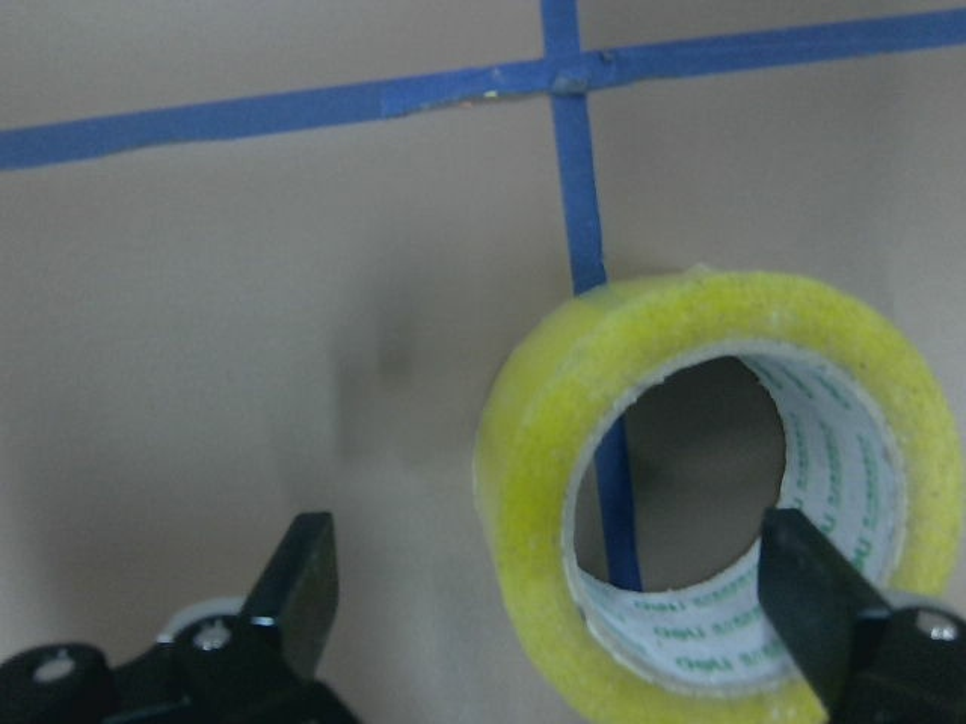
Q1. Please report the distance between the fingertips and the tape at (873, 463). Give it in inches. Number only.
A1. 3.2

